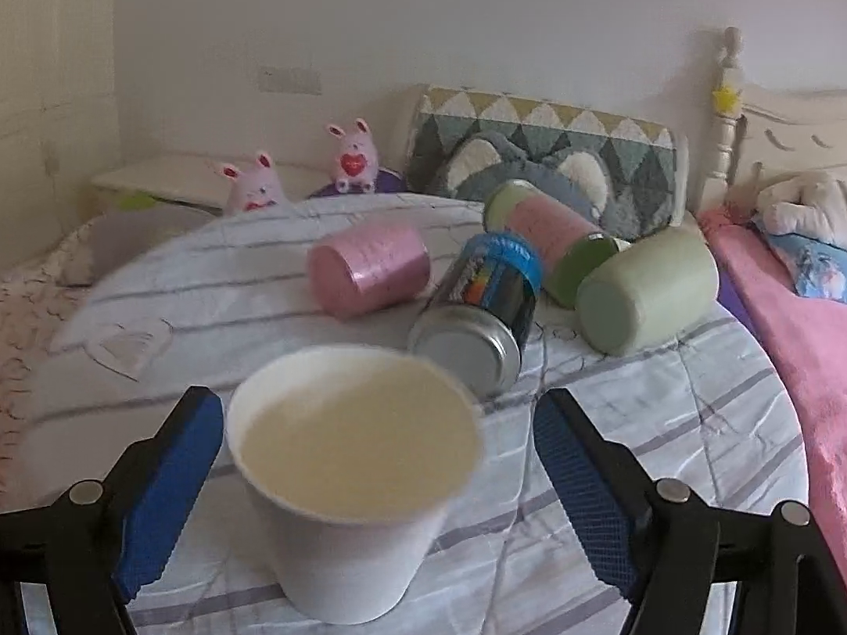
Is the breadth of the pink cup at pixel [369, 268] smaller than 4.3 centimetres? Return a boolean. false
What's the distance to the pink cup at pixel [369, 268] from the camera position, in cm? The pink cup at pixel [369, 268] is at a depth of 31.8 centimetres.
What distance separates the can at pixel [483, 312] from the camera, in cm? The distance from the camera to the can at pixel [483, 312] is 24.1 centimetres.
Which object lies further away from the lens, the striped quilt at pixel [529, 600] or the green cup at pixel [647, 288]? Comparing the green cup at pixel [647, 288] and the striped quilt at pixel [529, 600], the more distant object is the green cup.
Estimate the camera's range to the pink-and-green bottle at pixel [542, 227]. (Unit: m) The pink-and-green bottle at pixel [542, 227] sits 0.367 metres from the camera.
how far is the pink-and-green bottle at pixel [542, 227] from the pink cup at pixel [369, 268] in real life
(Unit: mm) Going straight from the pink cup at pixel [369, 268] to the pink-and-green bottle at pixel [542, 227] covers 148 millimetres.
